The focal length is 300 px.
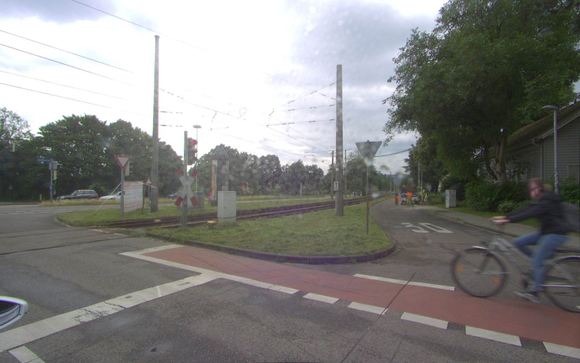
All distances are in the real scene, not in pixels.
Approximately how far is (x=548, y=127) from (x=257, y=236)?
2081 centimetres

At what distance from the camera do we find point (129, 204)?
17.9 metres

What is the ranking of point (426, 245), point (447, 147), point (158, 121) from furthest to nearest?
1. point (447, 147)
2. point (158, 121)
3. point (426, 245)

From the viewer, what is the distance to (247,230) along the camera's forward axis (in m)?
10.1

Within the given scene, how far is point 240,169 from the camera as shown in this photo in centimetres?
7366

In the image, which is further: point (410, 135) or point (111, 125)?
point (111, 125)

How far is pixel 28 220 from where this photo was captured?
13922 millimetres

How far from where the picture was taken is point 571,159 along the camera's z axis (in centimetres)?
1771

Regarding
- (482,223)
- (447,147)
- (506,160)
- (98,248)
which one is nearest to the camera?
(98,248)

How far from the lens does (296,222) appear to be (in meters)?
13.4

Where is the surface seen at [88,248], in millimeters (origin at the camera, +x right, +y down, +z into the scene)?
(-5270, 1537, 7721)

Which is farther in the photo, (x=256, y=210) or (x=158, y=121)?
(x=256, y=210)

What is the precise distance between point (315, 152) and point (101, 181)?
41.0m

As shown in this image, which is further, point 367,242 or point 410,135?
point 410,135

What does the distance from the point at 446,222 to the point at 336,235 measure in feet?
32.1

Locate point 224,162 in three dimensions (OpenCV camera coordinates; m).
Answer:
(-5.75, -2.09, 25.94)

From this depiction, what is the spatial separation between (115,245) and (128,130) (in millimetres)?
53387

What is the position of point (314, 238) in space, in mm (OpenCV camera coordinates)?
(709, 1467, 8855)

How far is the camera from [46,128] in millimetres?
47671

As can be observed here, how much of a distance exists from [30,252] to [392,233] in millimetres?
11370

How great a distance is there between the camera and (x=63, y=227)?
39.9 ft

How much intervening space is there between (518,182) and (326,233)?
19793mm

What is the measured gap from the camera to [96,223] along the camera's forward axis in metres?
13.7
